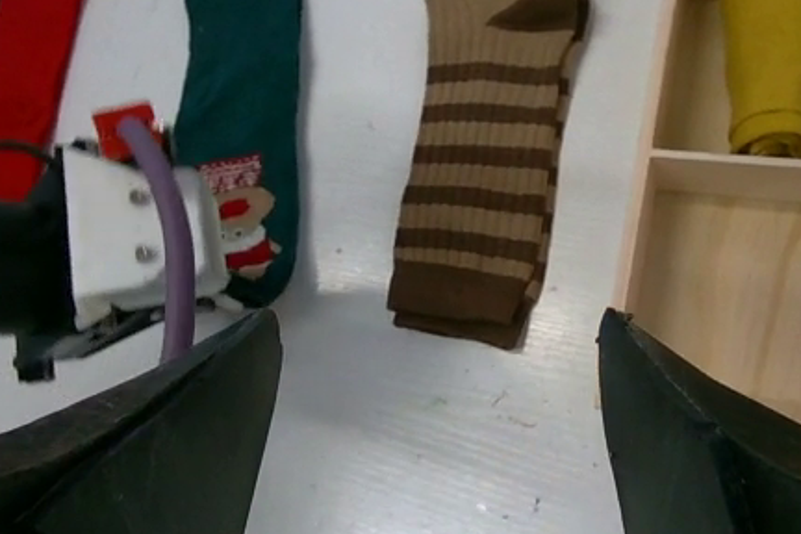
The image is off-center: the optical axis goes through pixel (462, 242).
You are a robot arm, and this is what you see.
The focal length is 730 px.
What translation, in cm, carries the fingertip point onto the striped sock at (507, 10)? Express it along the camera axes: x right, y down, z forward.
(3.0, -14.8, 25.7)

